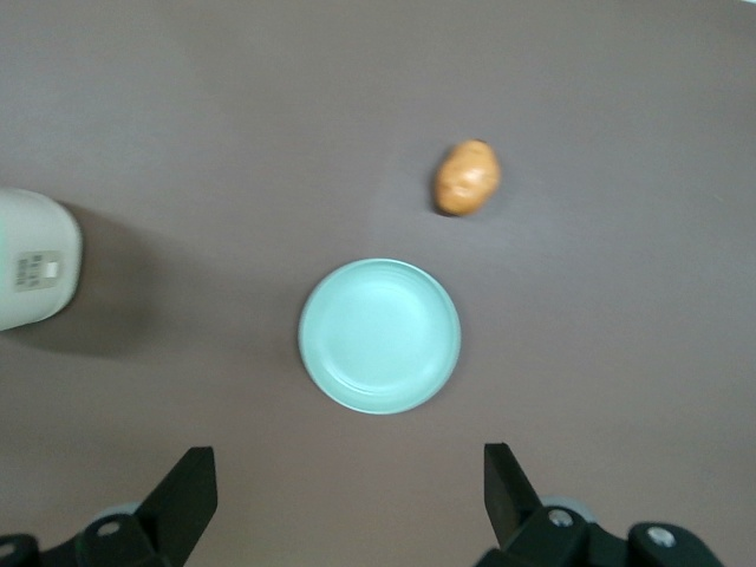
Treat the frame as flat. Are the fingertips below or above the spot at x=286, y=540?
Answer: Above.
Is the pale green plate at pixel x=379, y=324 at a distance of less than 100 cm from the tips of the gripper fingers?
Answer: Yes.
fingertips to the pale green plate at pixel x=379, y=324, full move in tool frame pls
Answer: Right: 0.3 cm / down: 5.3 cm / forward: 42.5 cm.
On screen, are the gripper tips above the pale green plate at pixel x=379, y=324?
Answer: No.
